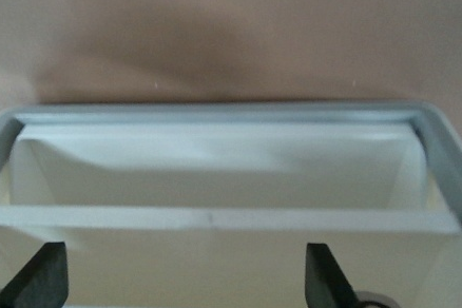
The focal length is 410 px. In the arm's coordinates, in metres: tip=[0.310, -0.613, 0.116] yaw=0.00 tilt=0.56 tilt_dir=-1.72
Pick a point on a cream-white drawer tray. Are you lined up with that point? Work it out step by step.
Cream-white drawer tray: at (210, 171)
Spot straight below the gripper: (214, 90)
Error right in the picture ≈ 0.000 m
Error up in the picture ≈ -0.047 m
Picture right, in the arm's axes = (cos(yaw), sin(yaw)) = (cos(0.00), sin(0.00)) = (1.000, 0.000)
Picture up, in the arm's axes = (-sin(yaw), cos(yaw)) = (0.000, 1.000)
Move = error right × picture right + error up × picture up = 0.000 × (1.000, 0.000) + (-0.047) × (0.000, 1.000) = (0.000, -0.047) m
Goal = tip + move = (0.310, -0.613) + (0.000, -0.047) = (0.310, -0.660) m
Distance to move = √(0.000² + (-0.047)²) = 0.047 m
Lined up (within 0.02 m)? 0.047 ≥ 0.02, so no
